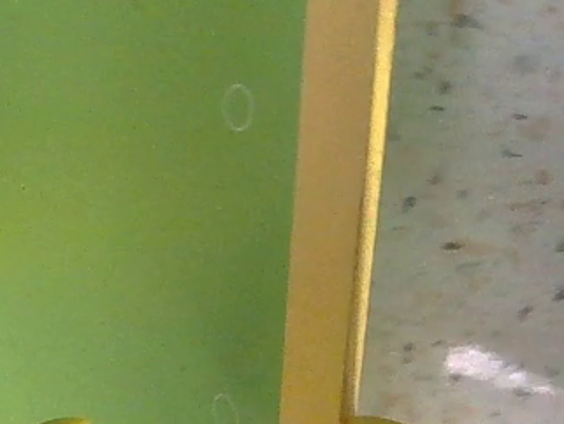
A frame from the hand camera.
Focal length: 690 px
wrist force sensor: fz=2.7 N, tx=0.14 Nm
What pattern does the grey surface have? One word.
Speckled
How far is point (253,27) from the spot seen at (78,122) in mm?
Just about 42 mm.
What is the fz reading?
The fz reading is 2.7 N.
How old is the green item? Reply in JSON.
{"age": null, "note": "can't tell from the photo"}
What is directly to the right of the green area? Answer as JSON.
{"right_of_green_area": "tan strip"}
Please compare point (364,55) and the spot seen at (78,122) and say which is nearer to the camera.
Pretty sure it's point (364,55).
